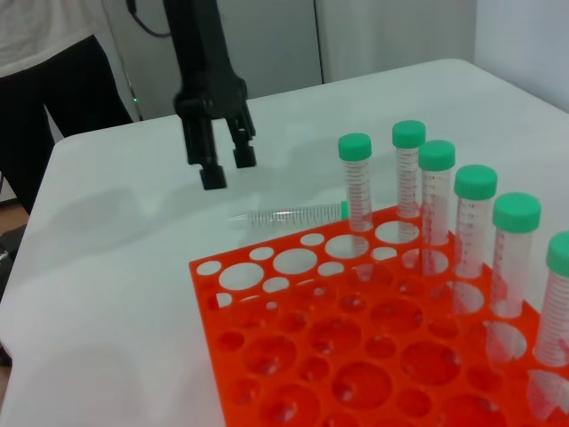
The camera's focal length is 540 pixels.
The camera sees the spot at (310,92) at a depth of 785 mm.
The spot at (113,364) appears at a camera distance of 379 mm.
Measured from the camera, the spot at (491,290) is 293 mm away.
Of the spot at (505,133) and the spot at (28,96), the more distant from the viewpoint is the spot at (28,96).
